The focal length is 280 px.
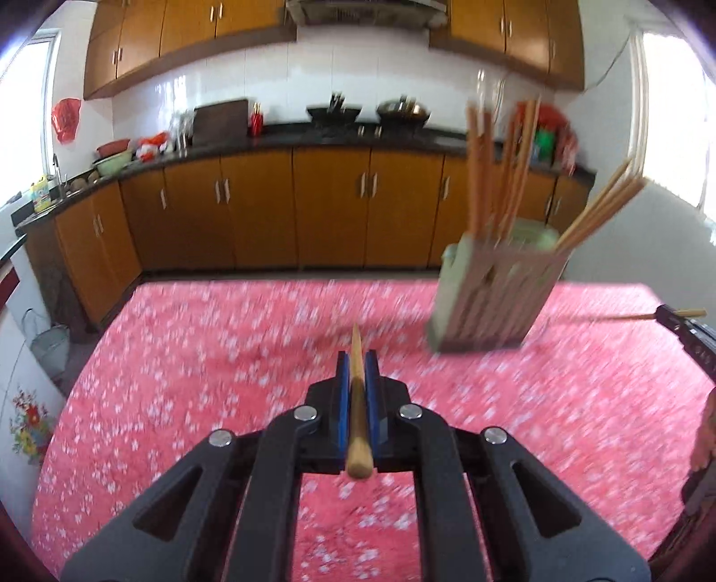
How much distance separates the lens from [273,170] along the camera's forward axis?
1195 millimetres

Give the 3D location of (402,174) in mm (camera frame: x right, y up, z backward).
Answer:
(223, 576, -1246)

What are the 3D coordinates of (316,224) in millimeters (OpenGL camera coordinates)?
(-207, 351, -1378)

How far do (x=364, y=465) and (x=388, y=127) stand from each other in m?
1.585

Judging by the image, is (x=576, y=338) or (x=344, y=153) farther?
(x=344, y=153)

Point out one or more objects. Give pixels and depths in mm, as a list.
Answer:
- chopstick [357, 417]: 90 mm

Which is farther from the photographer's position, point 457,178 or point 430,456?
point 457,178

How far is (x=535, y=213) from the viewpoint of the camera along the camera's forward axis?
135.8 centimetres

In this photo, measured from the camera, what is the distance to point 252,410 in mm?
222

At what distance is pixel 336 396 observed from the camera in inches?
3.52

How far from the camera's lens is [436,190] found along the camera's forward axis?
1.296 metres

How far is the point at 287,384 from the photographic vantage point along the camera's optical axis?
251 mm

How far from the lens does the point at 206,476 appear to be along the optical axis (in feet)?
0.169

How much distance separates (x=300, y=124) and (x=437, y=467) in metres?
1.863

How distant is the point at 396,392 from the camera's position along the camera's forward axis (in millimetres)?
95

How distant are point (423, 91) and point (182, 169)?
153.3 cm

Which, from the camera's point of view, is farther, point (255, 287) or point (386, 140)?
point (386, 140)

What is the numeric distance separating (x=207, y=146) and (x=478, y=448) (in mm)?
1778
